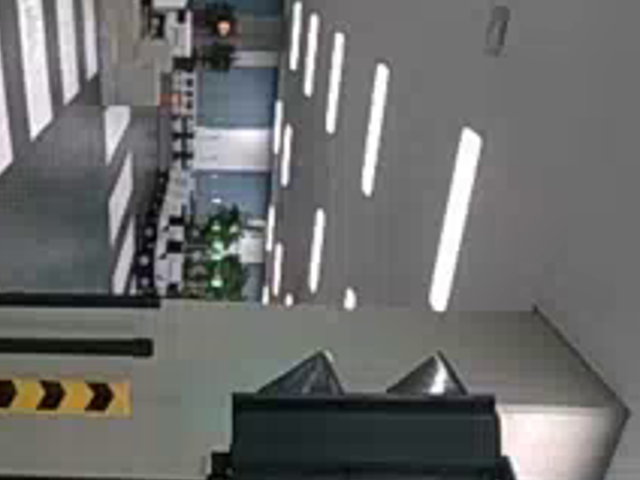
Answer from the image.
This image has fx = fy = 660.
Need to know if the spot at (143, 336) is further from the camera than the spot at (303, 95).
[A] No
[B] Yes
[A]
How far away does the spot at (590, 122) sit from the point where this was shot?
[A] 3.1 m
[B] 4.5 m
[A]
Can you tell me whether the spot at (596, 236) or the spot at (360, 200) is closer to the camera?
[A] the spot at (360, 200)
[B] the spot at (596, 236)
[B]
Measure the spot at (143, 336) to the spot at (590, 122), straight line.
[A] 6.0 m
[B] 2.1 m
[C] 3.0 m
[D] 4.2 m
[B]
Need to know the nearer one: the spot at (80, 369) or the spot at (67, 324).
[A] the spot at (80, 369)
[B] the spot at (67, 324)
[A]
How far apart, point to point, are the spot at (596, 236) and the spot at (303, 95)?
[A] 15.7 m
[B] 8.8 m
[B]
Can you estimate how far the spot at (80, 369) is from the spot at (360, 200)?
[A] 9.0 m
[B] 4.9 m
[B]
